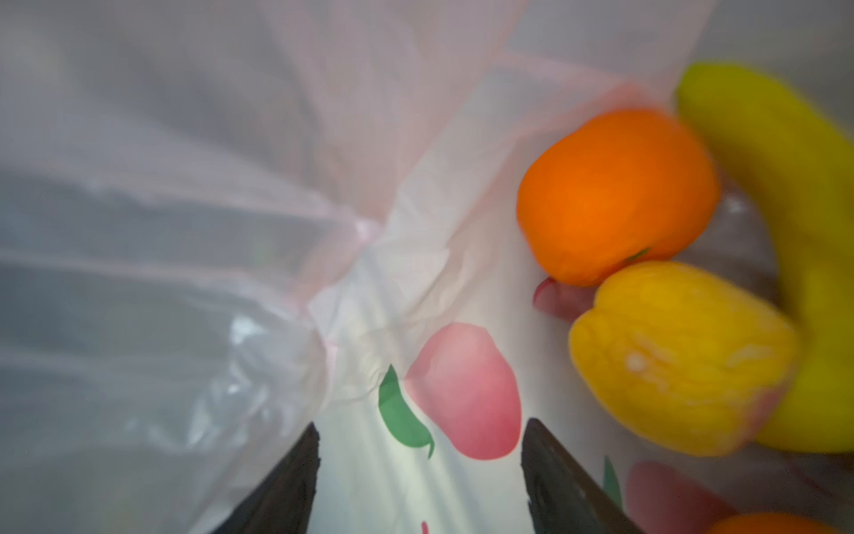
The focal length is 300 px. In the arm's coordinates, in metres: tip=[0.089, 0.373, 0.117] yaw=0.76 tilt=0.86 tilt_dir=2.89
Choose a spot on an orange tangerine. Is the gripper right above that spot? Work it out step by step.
Orange tangerine: pixel (614, 194)
Going straight down, the gripper lands at: (504, 390)
Gap right in the picture ≈ 0.063 m
Gap up in the picture ≈ 0.074 m
Picture right, in the arm's axes = (cos(yaw), sin(yaw)) = (cos(0.76), sin(0.76)) = (0.725, 0.689)
Picture up, in the arm's axes = (-sin(yaw), cos(yaw)) = (-0.689, 0.725)
Move = gap right * picture right + gap up * picture up = 0.063 * (0.725, 0.689) + 0.074 * (-0.689, 0.725) = (-0.005, 0.097) m
Target = tip + move = (0.089, 0.373) + (-0.005, 0.097) = (0.084, 0.470) m
Distance to move = sqrt((-0.005)^2 + 0.097^2) = 0.097 m
Lined up (within 0.02 m)? 0.097 >= 0.02, so no
